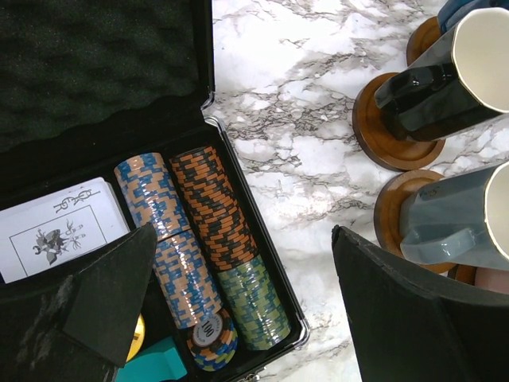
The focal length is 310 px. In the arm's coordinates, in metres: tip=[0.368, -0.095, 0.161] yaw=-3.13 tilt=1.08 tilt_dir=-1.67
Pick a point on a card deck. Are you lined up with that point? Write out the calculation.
Card deck: at (56, 230)
Going straight down, the gripper lands at: (223, 242)
Error right in the picture ~ -0.127 m
Error up in the picture ~ 0.008 m
Picture right, in the arm's axes = (cos(yaw), sin(yaw)) = (cos(-3.13), sin(-3.13)) = (-1.000, -0.012)
Picture up, in the arm's axes = (-sin(yaw), cos(yaw)) = (0.012, -1.000)
Move = error right * picture right + error up * picture up = -0.127 * (-1.000, -0.012) + 0.008 * (0.012, -1.000) = (0.127, -0.006) m
Target = tip + move = (0.368, -0.095) + (0.127, -0.006) = (0.495, -0.101) m
Distance to move = sqrt(0.127**2 + (-0.006)**2) = 0.127 m
Lined up (within 0.02 m)? 0.127 >= 0.02, so no
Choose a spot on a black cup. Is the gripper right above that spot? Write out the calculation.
Black cup: at (445, 87)
Going straight down, the gripper lands at: (223, 242)
Error right in the picture ~ 0.159 m
Error up in the picture ~ 0.114 m
Picture right, in the arm's axes = (cos(yaw), sin(yaw)) = (cos(-3.13), sin(-3.13)) = (-1.000, -0.012)
Picture up, in the arm's axes = (-sin(yaw), cos(yaw)) = (0.012, -1.000)
Move = error right * picture right + error up * picture up = 0.159 * (-1.000, -0.012) + 0.114 * (0.012, -1.000) = (-0.158, -0.116) m
Target = tip + move = (0.368, -0.095) + (-0.158, -0.116) = (0.210, -0.211) m
Distance to move = sqrt((-0.158)**2 + (-0.116)**2) = 0.196 m
Lined up (within 0.02 m)? 0.196 >= 0.02, so no
